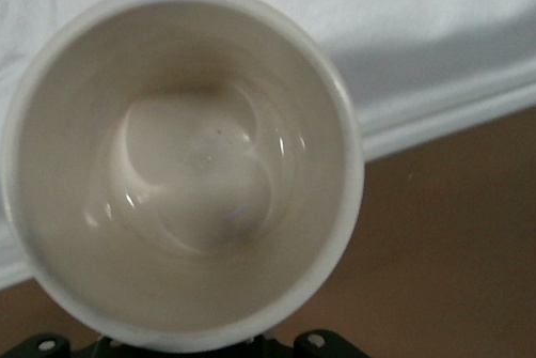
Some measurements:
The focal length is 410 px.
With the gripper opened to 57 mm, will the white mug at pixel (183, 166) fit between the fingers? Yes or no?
no
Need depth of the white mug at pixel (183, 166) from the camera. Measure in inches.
6.1 in
